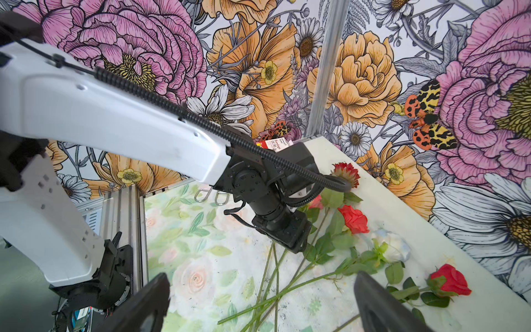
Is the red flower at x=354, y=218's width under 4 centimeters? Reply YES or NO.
NO
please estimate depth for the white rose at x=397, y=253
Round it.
I'd say 40 centimeters.
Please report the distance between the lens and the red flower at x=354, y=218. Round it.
46 centimeters.
